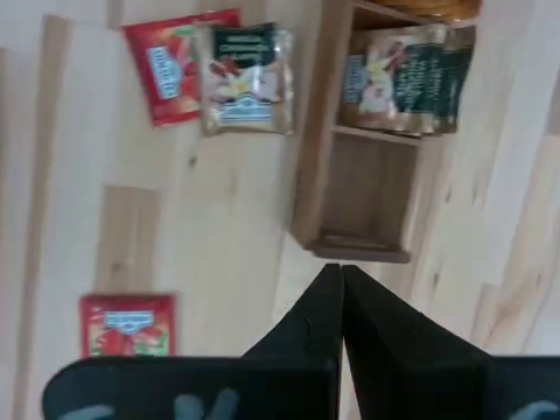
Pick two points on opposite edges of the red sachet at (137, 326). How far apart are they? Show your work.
Real span: about 6.3 cm
Opposite edges: (82, 326), (173, 326)
Span in pixels = 173 - 82 = 91 px
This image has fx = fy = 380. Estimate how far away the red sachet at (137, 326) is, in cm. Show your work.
Distance = focal length * real span / span in pixels = 380 * 6.3 / 91 = 26.3 cm
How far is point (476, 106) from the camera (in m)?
0.319
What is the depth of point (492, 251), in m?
0.353
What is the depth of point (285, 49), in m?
0.270
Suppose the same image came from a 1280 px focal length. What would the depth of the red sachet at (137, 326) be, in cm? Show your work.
Distance = focal length * real span / span in pixels = 1280 * 6.3 / 91 = 88.6 cm
